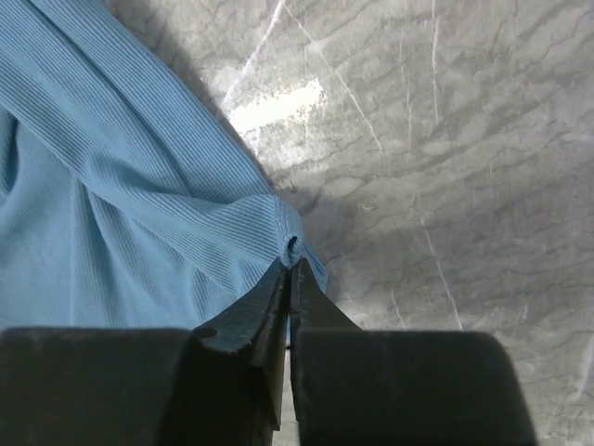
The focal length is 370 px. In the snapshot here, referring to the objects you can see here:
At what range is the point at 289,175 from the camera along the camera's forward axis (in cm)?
15.8

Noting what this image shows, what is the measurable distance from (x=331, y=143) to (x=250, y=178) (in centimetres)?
3.8

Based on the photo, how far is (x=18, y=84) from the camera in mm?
161

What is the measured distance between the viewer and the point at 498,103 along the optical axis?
0.128 metres

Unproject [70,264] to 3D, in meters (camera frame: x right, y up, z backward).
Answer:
(-0.136, -0.025, -0.209)

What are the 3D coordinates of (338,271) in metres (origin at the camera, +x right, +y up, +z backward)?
(0.015, -0.022, -0.164)

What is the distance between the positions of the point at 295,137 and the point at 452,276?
86 millimetres

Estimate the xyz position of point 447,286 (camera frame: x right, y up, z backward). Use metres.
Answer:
(0.059, -0.027, -0.151)

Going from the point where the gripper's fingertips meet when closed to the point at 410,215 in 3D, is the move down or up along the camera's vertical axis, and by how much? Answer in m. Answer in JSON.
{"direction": "up", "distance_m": 0.021}

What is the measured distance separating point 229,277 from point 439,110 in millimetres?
116

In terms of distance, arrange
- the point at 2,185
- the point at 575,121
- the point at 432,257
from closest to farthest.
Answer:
the point at 575,121
the point at 432,257
the point at 2,185

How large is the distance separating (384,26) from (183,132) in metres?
0.091

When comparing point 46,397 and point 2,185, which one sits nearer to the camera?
point 46,397

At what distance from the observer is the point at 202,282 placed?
184 mm

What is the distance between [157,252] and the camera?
18.5 centimetres

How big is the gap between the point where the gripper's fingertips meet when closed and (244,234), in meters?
0.025

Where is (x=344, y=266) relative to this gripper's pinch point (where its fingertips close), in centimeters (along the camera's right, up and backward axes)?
(2.3, -0.1, -1.3)

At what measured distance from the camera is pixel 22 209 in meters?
0.203

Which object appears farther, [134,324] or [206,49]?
[134,324]

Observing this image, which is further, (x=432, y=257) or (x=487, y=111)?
(x=432, y=257)

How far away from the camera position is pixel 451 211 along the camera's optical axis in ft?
0.467

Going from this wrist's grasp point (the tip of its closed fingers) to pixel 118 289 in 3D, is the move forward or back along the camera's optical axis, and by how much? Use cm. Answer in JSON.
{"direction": "forward", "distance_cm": 5.3}

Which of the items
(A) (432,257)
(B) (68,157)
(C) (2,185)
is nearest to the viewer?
(A) (432,257)

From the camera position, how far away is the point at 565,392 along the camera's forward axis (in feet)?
0.488

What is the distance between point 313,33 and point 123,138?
9.1cm

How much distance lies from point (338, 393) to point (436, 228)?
0.414ft

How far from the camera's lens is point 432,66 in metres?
0.131
